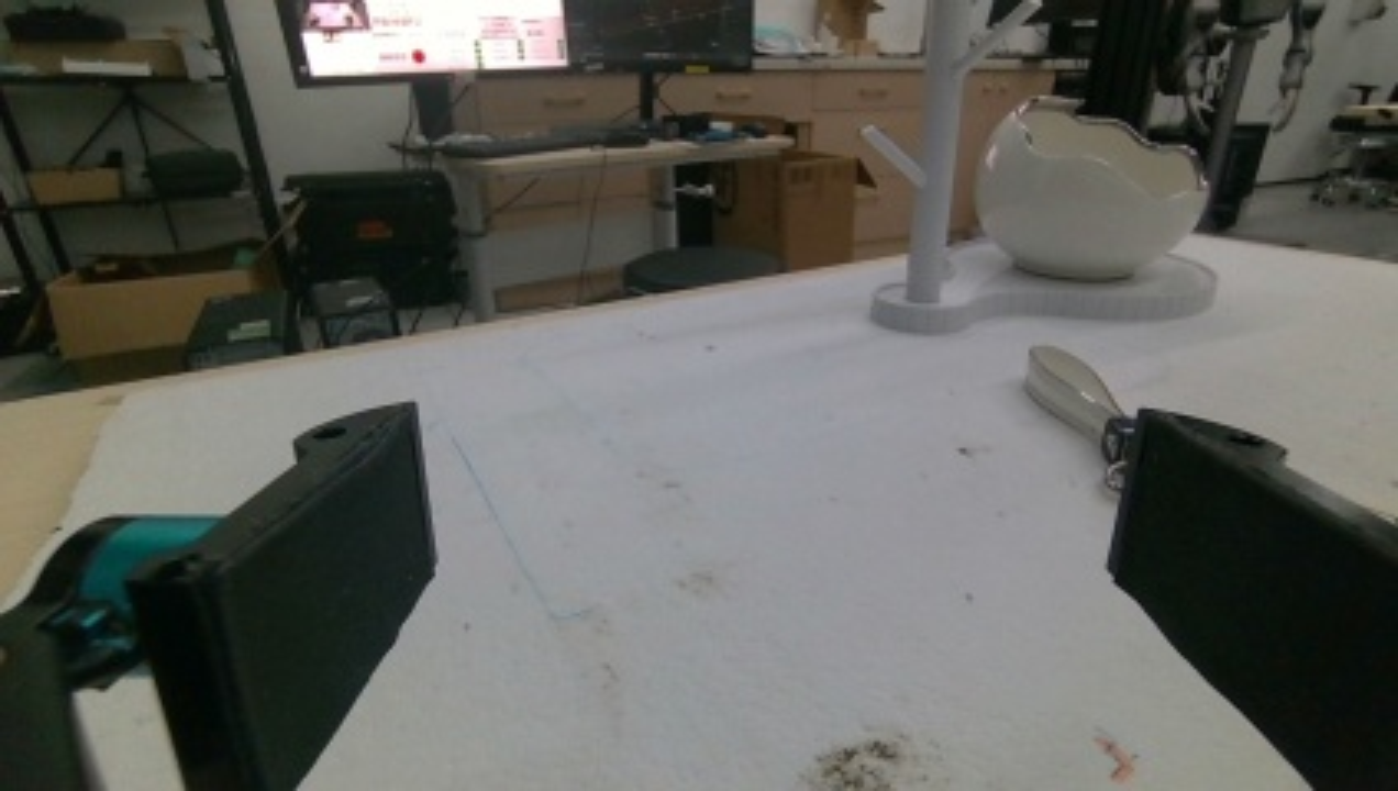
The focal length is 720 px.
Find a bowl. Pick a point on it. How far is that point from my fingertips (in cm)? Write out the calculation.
Where the fingertips would meet: pixel (760, 443), depth ~ 11.4 cm
Bowl: pixel (1089, 192), depth ~ 41.2 cm
Forward = object depth - fingertip depth = 41.2 - 11.4 = 29.8 cm
Right of the fingertips ~ 21.6 cm
Down from the fingertips ~ -12.5 cm
Distance = sqrt(forward**2 + right**2 + down**2) = sqrt(29.8**2 + 21.6**2 + (-12.5)**2) = 38.9 cm
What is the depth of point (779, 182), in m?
2.230
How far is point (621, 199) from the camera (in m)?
2.168
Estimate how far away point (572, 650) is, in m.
0.185
